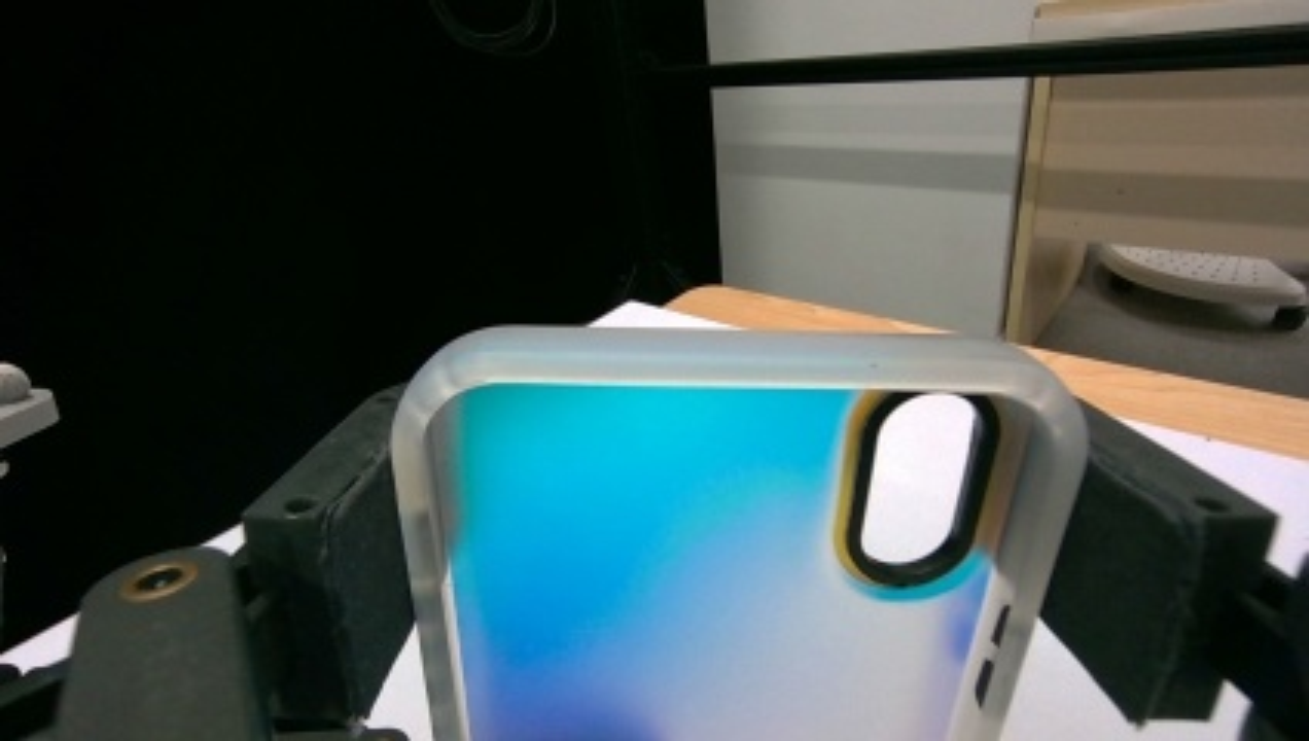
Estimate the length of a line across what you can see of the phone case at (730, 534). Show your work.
Actual size: about 7.4 cm
Endpoints: (402, 534), (1060, 534)
Size in the image = 1060 - 402 = 658 px
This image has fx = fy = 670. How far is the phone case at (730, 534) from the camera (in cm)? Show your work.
Distance = focal length * actual size / size in the image = 670 * 7.4 / 658 = 7.5 cm
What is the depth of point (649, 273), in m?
1.630
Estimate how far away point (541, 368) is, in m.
0.063
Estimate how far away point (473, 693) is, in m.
0.082
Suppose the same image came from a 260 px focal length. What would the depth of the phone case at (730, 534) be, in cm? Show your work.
Distance = focal length * actual size / size in the image = 260 * 7.4 / 658 = 2.9 cm
